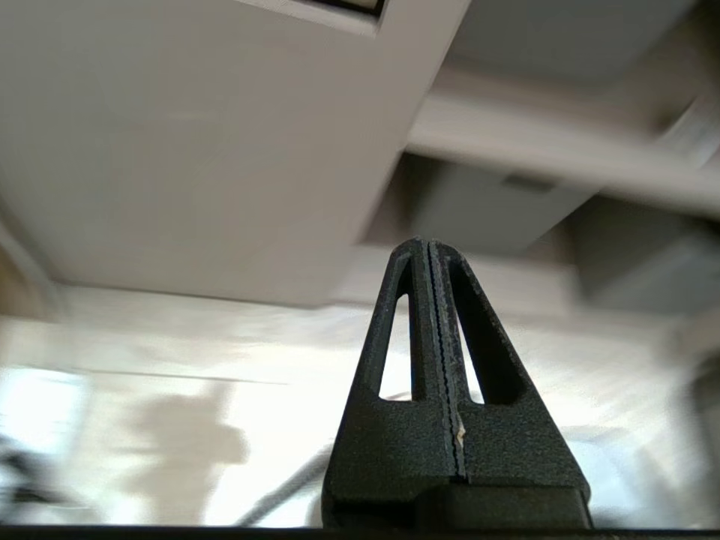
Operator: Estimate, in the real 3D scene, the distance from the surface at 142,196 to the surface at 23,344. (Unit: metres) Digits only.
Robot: 0.383
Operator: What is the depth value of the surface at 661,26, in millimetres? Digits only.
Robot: 493
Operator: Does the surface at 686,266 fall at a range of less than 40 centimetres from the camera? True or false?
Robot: False
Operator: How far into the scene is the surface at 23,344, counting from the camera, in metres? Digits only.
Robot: 0.761
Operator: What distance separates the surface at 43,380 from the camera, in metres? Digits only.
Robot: 0.725
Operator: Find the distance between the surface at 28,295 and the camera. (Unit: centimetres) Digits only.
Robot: 74.1
